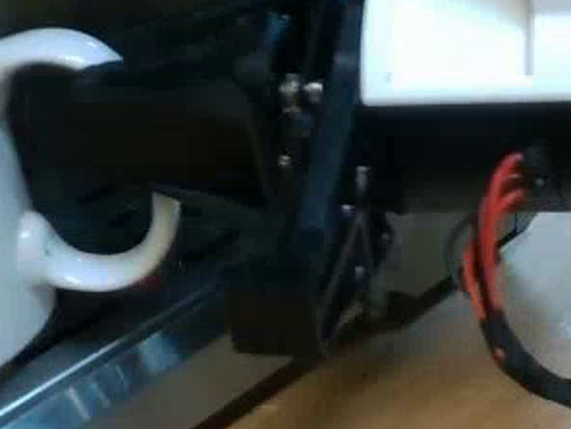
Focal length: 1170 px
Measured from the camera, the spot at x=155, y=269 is 36 centimetres away.
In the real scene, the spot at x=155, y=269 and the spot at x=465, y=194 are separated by 13 centimetres, point to point.
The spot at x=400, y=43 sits 25 centimetres from the camera.
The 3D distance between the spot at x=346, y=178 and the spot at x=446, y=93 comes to 3 centimetres.
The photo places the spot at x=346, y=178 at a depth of 24 centimetres.
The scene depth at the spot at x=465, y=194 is 26 centimetres.
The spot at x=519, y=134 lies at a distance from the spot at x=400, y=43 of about 3 centimetres.
